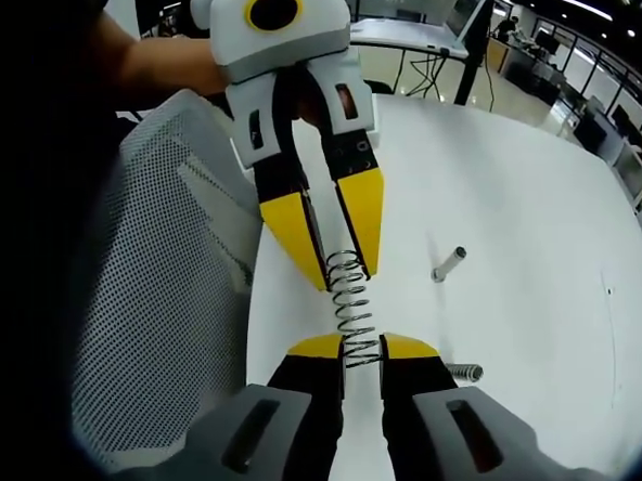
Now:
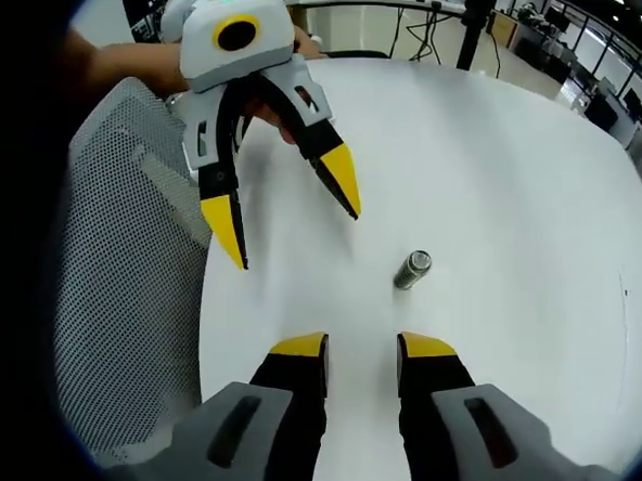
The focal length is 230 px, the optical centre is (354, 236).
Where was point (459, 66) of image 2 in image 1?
[456, 102]
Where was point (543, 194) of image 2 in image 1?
[531, 213]
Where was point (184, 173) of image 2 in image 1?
[228, 192]
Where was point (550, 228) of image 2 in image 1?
[537, 240]
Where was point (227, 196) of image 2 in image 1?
moved
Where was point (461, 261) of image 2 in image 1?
[467, 269]
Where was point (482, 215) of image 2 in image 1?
[481, 232]
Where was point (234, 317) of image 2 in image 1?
[285, 320]
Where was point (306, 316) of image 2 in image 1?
[351, 315]
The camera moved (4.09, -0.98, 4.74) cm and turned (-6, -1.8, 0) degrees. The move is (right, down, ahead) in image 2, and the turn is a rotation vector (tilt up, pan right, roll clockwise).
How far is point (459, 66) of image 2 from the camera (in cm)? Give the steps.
Match in image 1: (456, 102)
Lens distortion: too large to triangulate
Depth ≈ 43.4 cm
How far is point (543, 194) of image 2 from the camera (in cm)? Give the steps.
Match in image 1: (531, 213)
Lens distortion: too large to triangulate
Depth ≈ 22.3 cm
